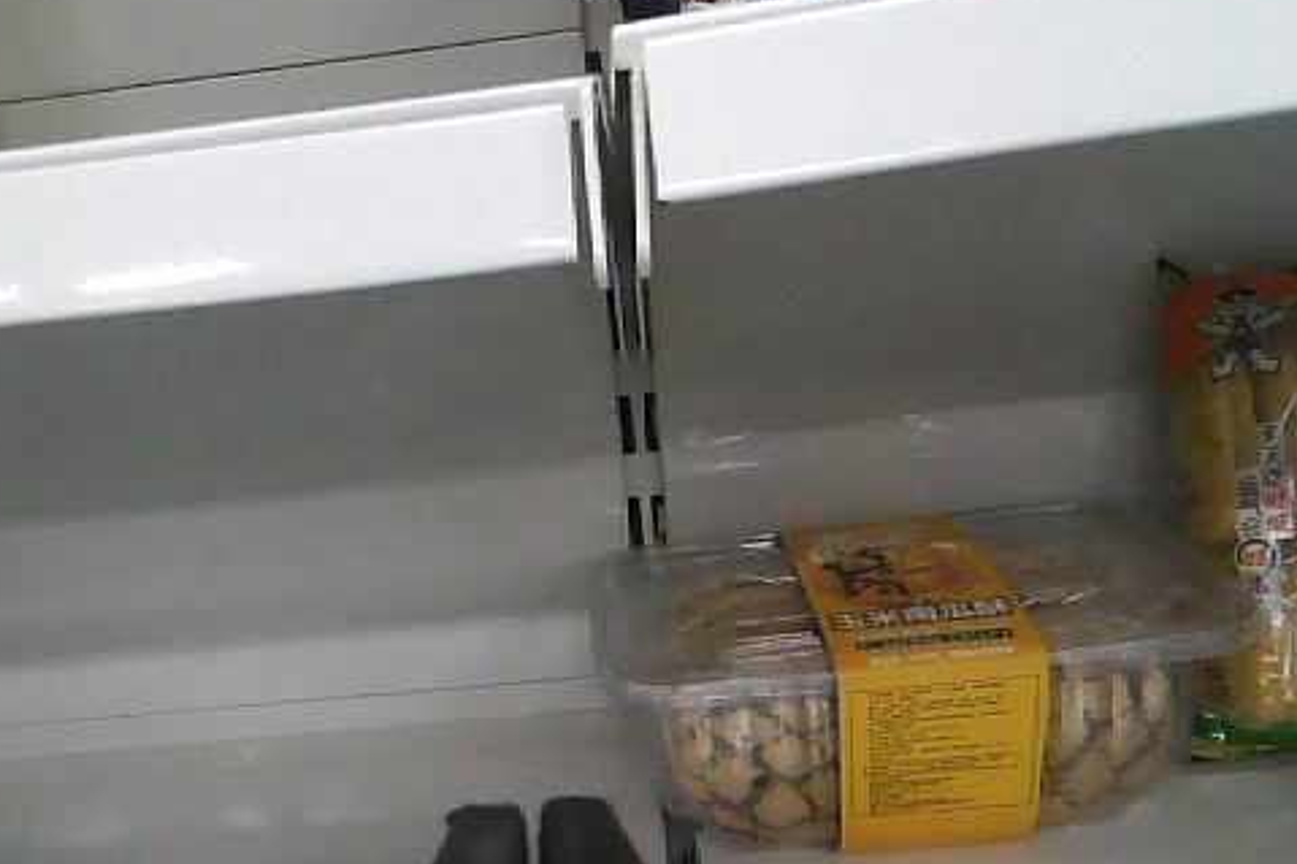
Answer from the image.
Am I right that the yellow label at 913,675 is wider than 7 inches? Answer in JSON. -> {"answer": false}
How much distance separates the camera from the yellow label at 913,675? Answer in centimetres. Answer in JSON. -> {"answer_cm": 46.7}
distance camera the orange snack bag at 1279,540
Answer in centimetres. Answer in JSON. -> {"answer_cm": 52.9}
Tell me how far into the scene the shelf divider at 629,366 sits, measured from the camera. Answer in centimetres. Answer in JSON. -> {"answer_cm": 59.9}
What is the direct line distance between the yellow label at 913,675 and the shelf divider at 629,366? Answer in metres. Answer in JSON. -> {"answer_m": 0.204}
